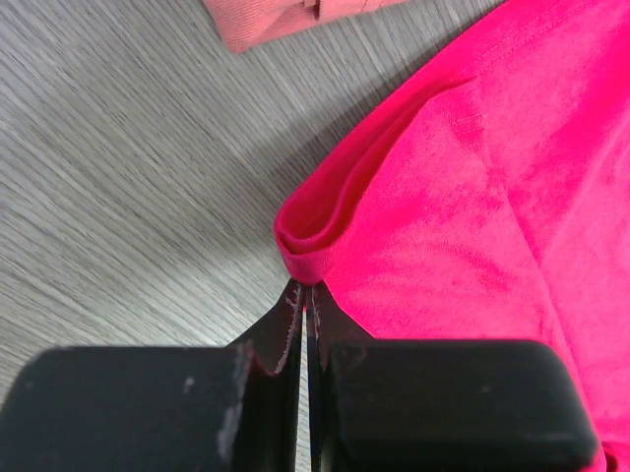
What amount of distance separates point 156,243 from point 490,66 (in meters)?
0.158

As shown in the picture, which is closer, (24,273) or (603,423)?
(24,273)

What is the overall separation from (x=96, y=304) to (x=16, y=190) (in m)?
0.048

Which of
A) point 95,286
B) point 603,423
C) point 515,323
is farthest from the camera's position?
point 603,423

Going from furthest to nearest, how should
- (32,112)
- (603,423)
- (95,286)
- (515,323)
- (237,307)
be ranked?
(603,423), (515,323), (237,307), (95,286), (32,112)

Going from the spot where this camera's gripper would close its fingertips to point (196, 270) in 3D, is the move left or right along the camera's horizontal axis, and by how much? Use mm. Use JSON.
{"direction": "left", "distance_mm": 45}

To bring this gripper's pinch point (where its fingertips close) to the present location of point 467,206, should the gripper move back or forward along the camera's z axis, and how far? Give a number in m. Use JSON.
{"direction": "forward", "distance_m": 0.031}

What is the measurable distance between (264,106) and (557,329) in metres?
0.216

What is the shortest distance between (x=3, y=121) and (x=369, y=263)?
0.138m

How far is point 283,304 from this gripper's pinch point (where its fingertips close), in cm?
3.8

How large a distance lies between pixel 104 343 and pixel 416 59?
171 mm

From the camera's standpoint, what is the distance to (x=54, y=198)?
12.8cm

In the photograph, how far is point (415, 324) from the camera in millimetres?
190

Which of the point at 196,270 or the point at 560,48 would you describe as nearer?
the point at 196,270

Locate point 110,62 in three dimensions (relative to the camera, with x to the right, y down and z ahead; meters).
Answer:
(-0.065, -0.056, 0.121)

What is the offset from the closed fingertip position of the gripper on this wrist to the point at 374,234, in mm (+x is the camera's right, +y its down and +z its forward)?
(29, -20, 17)

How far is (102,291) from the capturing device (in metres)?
0.145

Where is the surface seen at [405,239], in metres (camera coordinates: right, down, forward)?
(0.040, 0.001, 0.173)

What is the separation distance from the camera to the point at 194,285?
0.517 feet

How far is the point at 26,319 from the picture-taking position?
0.138 metres

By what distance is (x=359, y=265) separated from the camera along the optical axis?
0.551 ft

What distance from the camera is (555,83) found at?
7.15 inches

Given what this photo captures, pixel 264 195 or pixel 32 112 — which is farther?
pixel 264 195

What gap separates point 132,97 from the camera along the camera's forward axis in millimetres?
126

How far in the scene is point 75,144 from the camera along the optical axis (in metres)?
0.125

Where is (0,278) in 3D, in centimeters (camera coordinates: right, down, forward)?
(-10.8, 1.4, 13.0)

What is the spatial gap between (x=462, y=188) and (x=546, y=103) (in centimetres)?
6.0
